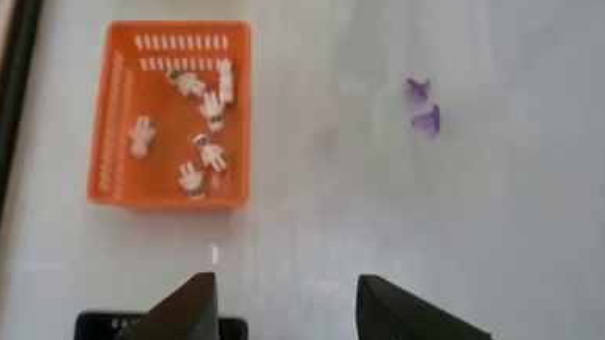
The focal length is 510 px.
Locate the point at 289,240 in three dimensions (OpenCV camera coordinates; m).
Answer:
(-0.011, 0.055, 0.400)

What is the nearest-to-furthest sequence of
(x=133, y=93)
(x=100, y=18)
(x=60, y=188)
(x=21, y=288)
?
(x=21, y=288)
(x=60, y=188)
(x=133, y=93)
(x=100, y=18)

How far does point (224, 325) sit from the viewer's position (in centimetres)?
32.4

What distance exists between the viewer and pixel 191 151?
416mm

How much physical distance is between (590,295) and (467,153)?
0.460 ft

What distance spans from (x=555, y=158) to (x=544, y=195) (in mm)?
36

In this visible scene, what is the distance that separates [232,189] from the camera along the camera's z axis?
0.40m

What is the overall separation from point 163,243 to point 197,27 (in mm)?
172

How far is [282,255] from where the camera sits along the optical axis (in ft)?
1.30

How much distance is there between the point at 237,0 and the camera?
1.582 feet

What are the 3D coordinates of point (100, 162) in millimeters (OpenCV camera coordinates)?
(-147, -5, 358)

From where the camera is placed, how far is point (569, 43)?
489 millimetres

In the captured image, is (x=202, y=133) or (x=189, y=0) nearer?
(x=202, y=133)

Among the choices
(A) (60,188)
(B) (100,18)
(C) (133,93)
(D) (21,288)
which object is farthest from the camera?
(B) (100,18)

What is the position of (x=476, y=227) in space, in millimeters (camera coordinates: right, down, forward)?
(135, 46, 417)

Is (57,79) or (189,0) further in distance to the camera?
(189,0)

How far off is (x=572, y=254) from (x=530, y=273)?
0.04 m

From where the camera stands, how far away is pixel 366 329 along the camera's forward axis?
0.10 metres

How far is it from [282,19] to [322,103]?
0.302 ft

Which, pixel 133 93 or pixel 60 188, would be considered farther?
pixel 133 93

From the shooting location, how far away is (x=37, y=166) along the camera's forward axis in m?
0.41

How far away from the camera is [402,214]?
16.37 inches

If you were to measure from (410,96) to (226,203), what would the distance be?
0.20 metres
